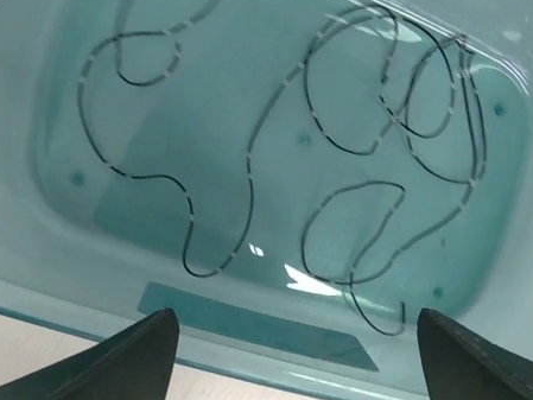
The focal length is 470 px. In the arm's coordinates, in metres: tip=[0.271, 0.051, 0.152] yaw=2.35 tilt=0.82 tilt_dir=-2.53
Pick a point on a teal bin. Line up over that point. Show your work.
Teal bin: pixel (296, 160)
Going straight down, the gripper lands at: (259, 274)
Offset right in the image: about 0.022 m
Offset up in the image: about 0.069 m
Image right, in the arm's axes = (cos(yaw), sin(yaw)) = (cos(2.35), sin(2.35)) = (-0.703, 0.711)
Image up, in the arm's axes = (-sin(yaw), cos(yaw)) = (-0.711, -0.703)
Move = offset right * image right + offset up * image up = 0.022 * (-0.703, 0.711) + 0.069 * (-0.711, -0.703) = (-0.065, -0.033) m
New position = tip + move = (0.271, 0.051) + (-0.065, -0.033) = (0.206, 0.018) m
Length of the move = sqrt((-0.065)^2 + (-0.033)^2) = 0.073 m
Lined up before the move (within 0.02 m)? 0.073 >= 0.02, so no
